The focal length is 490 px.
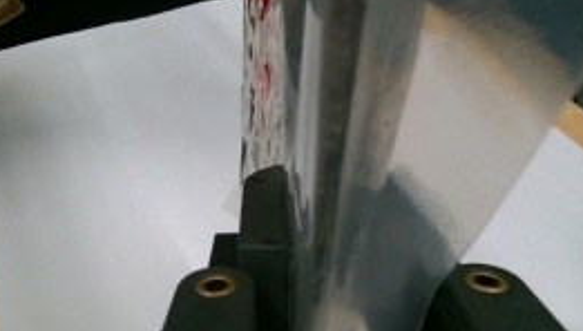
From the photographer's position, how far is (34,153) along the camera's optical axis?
1.404 ft

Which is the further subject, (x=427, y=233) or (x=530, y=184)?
(x=530, y=184)

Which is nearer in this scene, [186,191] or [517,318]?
[517,318]

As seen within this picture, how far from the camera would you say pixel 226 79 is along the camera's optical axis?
1.667 feet

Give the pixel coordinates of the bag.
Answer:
(387,72)

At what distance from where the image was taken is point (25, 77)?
499mm

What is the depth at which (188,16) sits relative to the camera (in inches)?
23.18

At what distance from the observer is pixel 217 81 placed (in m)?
0.506

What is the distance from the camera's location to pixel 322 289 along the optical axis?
0.067 m

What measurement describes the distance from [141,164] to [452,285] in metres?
0.382

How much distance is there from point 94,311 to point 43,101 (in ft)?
0.804

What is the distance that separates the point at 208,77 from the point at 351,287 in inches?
18.35

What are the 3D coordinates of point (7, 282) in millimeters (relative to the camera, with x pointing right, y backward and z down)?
(-204, -341, 84)

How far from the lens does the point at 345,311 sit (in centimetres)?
7.0

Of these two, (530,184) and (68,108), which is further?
(68,108)

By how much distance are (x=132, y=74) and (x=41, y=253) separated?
0.222 metres

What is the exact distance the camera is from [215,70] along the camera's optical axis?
20.40 inches

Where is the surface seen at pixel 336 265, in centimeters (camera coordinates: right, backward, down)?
(0.6, -6.4, 1.3)
